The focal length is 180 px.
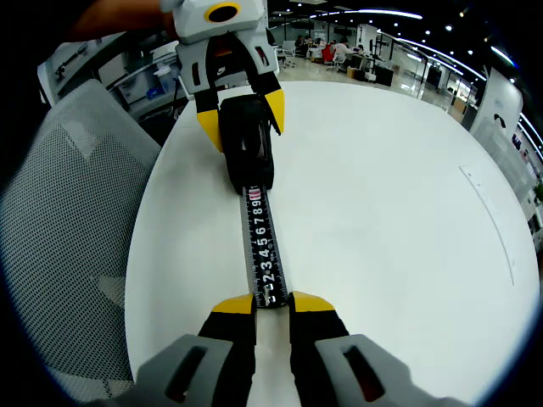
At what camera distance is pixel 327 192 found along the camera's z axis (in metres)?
0.18

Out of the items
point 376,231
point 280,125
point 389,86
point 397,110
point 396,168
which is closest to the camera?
point 376,231

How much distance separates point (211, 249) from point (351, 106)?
39.3cm

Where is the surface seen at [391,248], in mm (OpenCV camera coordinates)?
(111, 37, 140)

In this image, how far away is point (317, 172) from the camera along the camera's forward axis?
0.20m

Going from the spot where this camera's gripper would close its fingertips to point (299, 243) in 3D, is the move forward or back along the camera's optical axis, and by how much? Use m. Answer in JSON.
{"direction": "forward", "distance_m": 0.024}

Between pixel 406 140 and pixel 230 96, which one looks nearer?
pixel 406 140

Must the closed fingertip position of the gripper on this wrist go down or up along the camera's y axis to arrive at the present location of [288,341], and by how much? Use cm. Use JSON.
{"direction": "down", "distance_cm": 3.3}

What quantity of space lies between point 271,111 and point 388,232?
16.8 cm

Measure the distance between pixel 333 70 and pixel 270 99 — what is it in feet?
16.12

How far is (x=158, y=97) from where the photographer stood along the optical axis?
0.76 metres

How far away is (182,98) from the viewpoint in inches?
30.88

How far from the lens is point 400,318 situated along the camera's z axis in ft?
0.33

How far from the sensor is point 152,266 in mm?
138

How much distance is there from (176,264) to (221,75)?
962mm

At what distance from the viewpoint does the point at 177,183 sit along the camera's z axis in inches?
7.90

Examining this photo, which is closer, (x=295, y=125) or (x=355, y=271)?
(x=355, y=271)

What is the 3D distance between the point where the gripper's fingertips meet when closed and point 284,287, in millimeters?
14

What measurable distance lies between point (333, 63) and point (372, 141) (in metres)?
4.95

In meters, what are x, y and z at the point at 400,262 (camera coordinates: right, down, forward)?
(0.118, 0.049, 0.131)

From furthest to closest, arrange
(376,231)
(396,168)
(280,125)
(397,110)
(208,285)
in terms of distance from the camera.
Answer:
(397,110), (396,168), (280,125), (376,231), (208,285)

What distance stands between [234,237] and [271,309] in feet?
0.23

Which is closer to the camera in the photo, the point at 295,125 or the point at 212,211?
the point at 212,211

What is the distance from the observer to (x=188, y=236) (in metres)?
0.16

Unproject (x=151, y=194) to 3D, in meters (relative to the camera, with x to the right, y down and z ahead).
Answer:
(-0.159, -0.020, 0.193)

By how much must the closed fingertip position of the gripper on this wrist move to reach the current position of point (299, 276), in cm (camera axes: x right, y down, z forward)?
(1.5, -0.9, 0.8)

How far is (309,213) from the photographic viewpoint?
167 millimetres
